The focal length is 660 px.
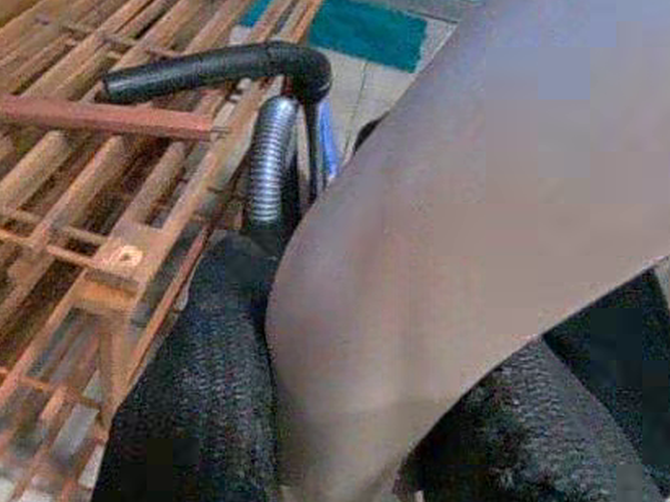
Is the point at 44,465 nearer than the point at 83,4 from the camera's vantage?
No

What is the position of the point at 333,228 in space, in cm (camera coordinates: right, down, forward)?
(0.0, -0.2, 6.1)

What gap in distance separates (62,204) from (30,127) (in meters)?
0.090

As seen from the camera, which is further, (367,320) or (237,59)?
(237,59)

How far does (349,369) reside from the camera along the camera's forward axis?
0.064m

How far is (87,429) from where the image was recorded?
0.809 meters

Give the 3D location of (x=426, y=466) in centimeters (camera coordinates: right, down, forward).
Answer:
(0.9, 2.3, 7.2)

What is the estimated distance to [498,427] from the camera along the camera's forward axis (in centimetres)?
6.2

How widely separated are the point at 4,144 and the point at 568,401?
1.672ft

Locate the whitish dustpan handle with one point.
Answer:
[540,149]

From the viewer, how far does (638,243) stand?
0.057 metres

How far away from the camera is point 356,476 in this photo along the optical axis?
73mm

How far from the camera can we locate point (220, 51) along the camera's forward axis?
57.5cm

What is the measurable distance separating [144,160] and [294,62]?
0.656 feet

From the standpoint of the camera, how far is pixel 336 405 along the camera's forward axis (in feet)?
0.219

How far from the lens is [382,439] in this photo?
6.8 centimetres

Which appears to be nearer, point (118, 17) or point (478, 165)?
point (478, 165)
